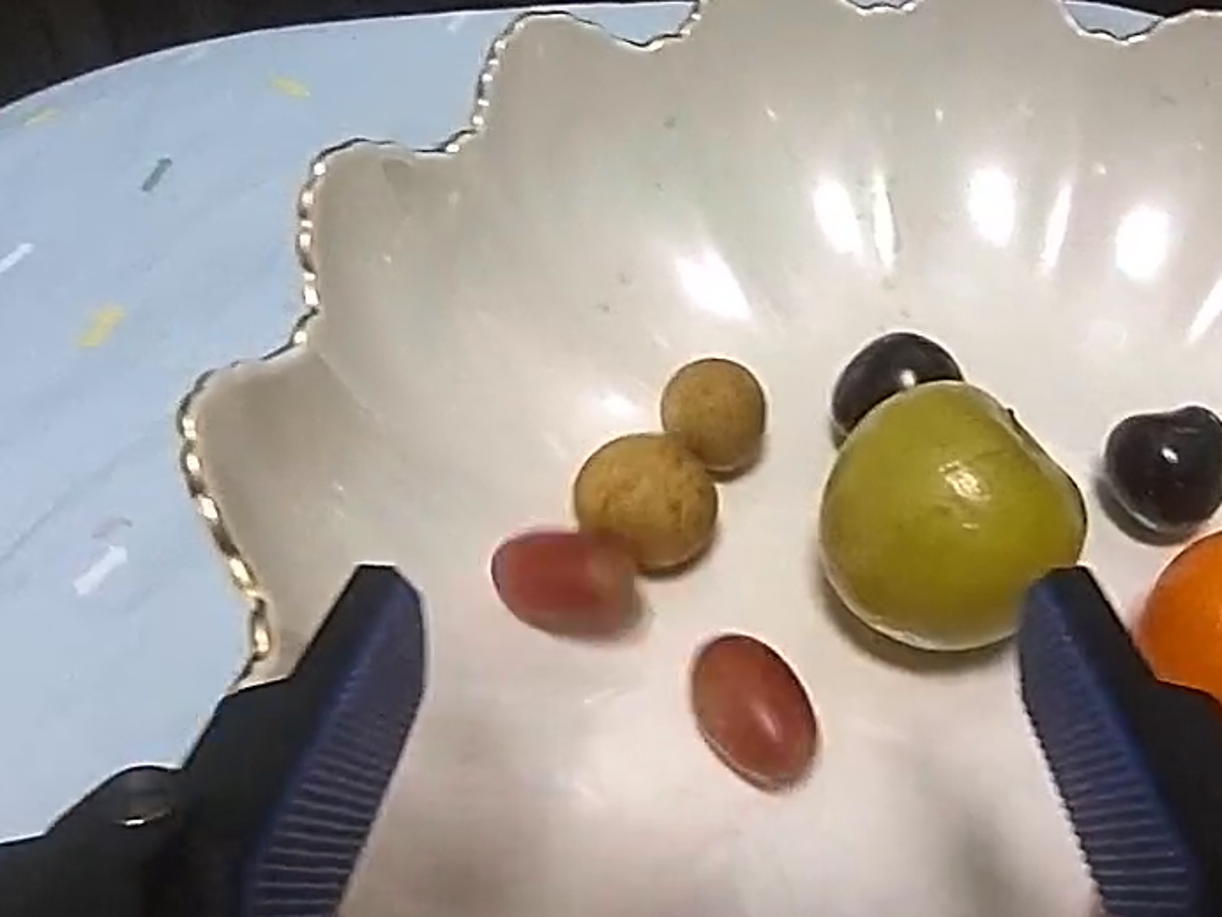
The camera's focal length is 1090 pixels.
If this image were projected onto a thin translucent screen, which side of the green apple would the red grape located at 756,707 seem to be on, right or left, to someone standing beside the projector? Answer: Left
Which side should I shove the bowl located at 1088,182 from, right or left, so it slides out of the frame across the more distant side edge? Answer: Right
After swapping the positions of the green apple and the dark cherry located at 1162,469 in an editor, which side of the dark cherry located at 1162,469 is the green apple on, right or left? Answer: Right
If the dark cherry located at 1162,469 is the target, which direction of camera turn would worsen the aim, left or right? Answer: Left
